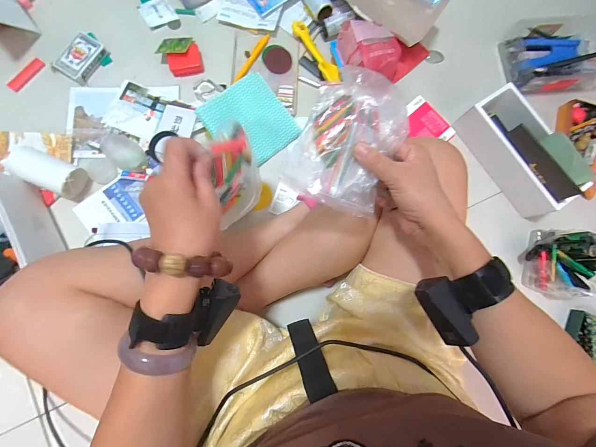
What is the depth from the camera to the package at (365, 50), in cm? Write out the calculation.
Edges: (337, 37), (400, 58)
Actual span across the view ≈ 13.4 cm
Apparent span = √((400 - 337)² + (58 - 37)²) = 66 px
Focal length ≈ 290 px
Depth = focal length · actual span / apparent span = 290 · 13.4 / 66 = 58.9 cm
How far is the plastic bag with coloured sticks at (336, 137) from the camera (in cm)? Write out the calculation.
Edges: (376, 72), (318, 202)
Actual span across the view ≈ 15.7 cm
Apparent span = √((376 - 318)² + (202 - 72)²) = 142 px
Depth = focal length · actual span / apparent span = 290 · 15.7 / 142 = 32.1 cm
